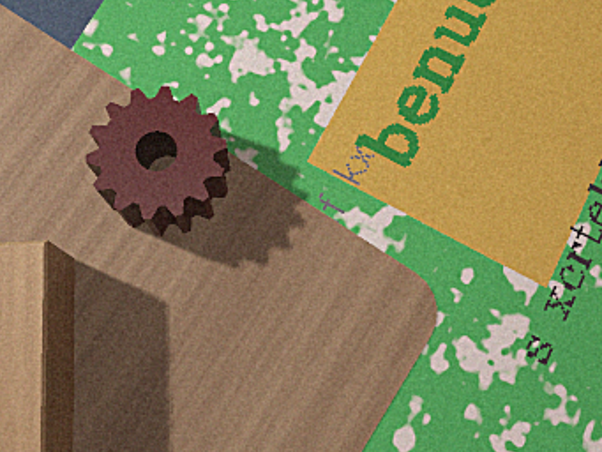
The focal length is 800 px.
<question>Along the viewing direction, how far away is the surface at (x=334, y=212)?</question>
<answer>Looks like 20.5cm.</answer>
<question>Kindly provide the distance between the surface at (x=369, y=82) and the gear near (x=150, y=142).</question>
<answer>approx 6.1cm</answer>
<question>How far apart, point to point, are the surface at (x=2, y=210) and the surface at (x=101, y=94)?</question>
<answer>I'd say 3.8cm.</answer>
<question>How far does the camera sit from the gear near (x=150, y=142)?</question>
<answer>Approximately 19.2cm.</answer>
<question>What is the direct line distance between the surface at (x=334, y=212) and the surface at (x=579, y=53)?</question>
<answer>The distance is about 8.2cm.</answer>
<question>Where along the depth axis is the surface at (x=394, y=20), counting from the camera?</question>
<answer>About 21.6cm.</answer>
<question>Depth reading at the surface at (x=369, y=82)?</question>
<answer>It's 21.2cm away.</answer>
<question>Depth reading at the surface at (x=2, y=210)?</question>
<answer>20.1cm from the camera.</answer>
